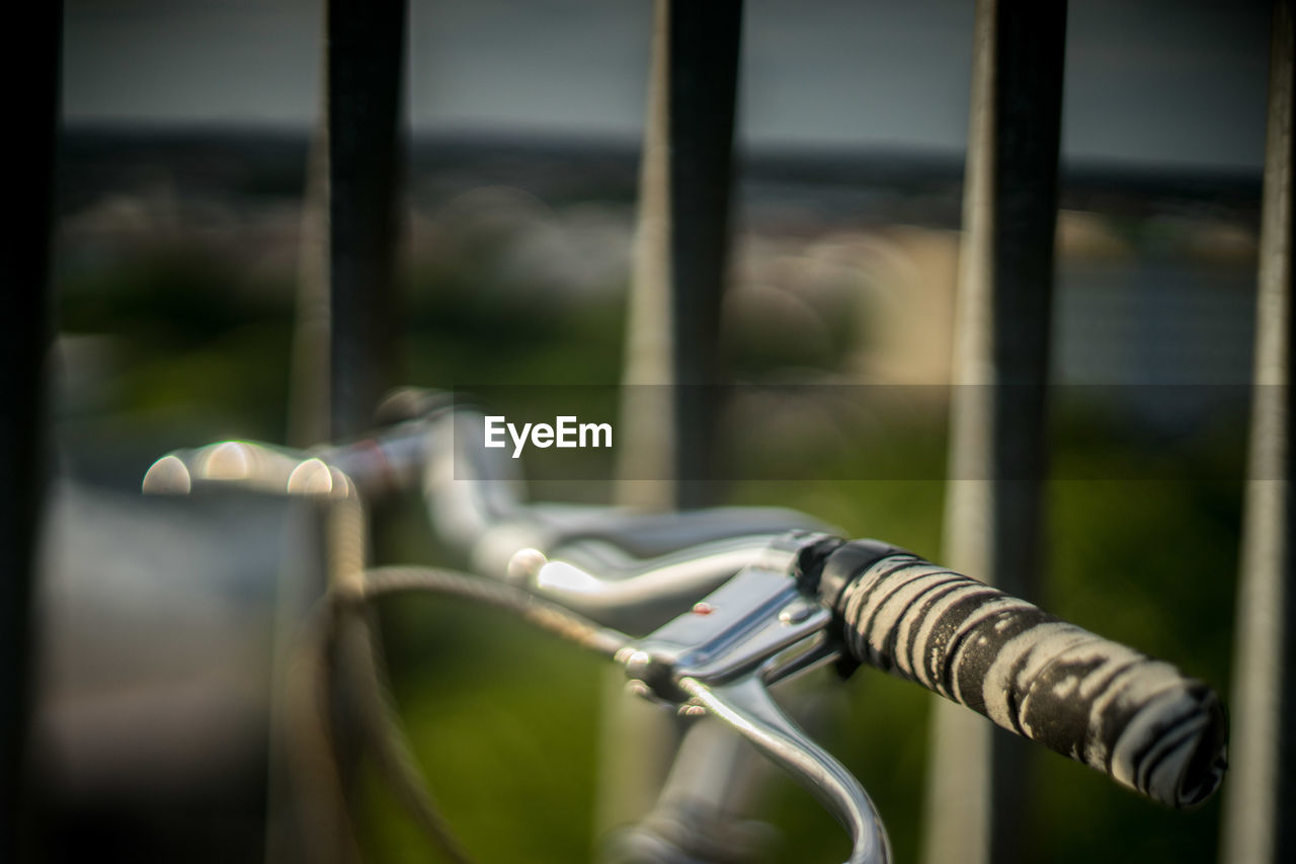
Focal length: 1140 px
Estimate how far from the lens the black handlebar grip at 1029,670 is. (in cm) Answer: 28.1 cm
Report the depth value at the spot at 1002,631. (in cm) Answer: 29.1 cm
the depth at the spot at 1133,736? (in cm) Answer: 26.2 cm
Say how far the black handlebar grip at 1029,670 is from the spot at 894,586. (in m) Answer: 0.048 m
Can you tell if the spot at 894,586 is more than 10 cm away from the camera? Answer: Yes
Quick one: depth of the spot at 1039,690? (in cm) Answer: 27.8 cm
